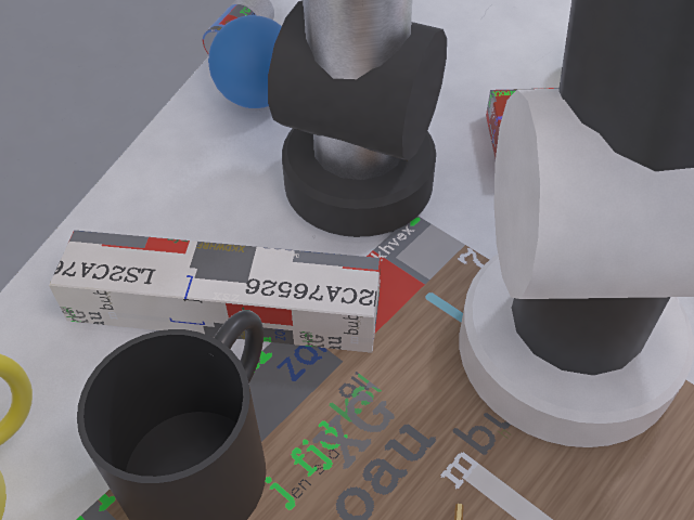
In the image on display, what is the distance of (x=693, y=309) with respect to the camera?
471mm

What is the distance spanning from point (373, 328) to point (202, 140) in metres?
0.221

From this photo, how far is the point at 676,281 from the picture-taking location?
0.323 meters

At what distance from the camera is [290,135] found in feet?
1.700

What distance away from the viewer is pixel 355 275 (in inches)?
17.32

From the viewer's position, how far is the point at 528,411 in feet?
1.310

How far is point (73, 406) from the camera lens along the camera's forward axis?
0.432m

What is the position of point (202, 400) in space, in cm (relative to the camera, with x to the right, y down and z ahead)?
(-7.8, 7.5, 41.3)

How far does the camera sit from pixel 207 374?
389mm

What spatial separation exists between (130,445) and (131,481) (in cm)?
8.9

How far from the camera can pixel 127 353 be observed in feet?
1.188

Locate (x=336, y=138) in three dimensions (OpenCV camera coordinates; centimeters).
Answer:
(-0.6, -7.3, 46.2)

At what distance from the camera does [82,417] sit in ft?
1.105

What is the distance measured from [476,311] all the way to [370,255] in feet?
0.313

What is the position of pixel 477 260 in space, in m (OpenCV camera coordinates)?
(0.083, 0.000, 0.494)

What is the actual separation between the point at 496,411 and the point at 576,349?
61mm

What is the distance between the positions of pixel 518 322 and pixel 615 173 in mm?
128

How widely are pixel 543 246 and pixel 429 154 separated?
20.8cm
